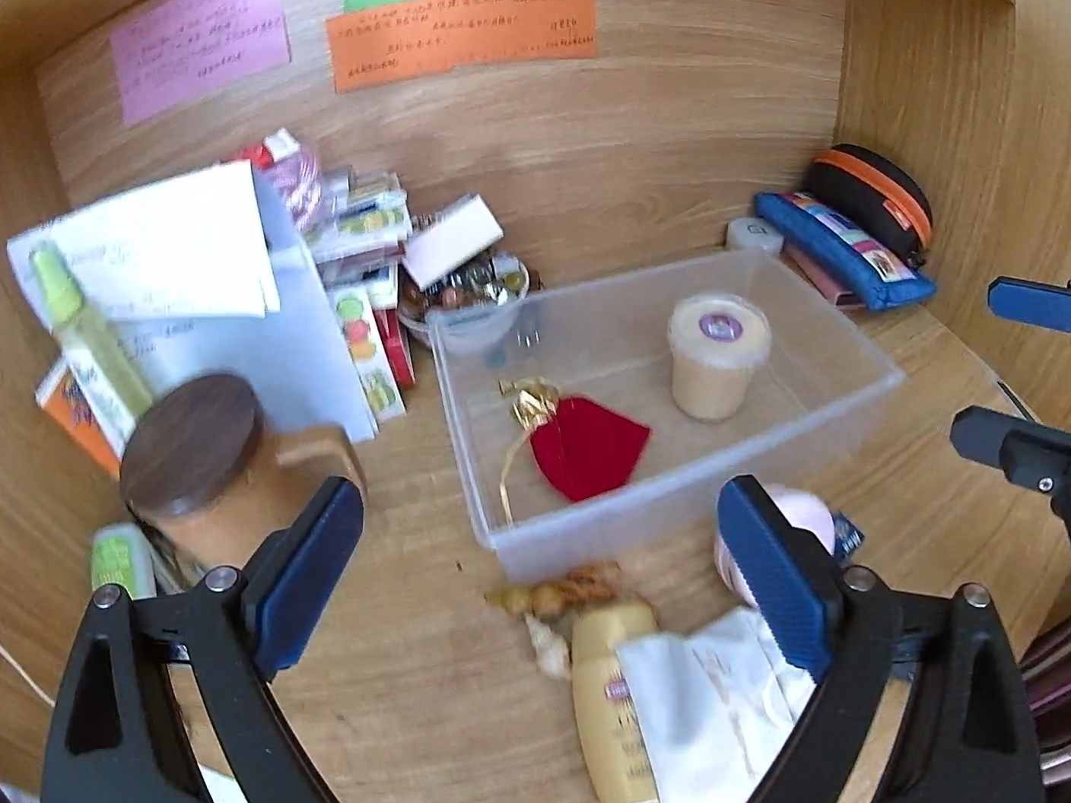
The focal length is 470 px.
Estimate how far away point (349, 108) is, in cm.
29.4
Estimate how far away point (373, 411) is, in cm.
31.8
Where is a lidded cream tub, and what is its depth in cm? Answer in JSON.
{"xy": [717, 356], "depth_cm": 26.4}
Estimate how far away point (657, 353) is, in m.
0.36
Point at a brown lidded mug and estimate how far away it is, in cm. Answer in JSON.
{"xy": [200, 462], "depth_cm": 15.9}
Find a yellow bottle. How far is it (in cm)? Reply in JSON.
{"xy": [614, 698], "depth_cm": 16.0}
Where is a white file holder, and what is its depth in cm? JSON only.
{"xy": [253, 333], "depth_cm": 24.5}
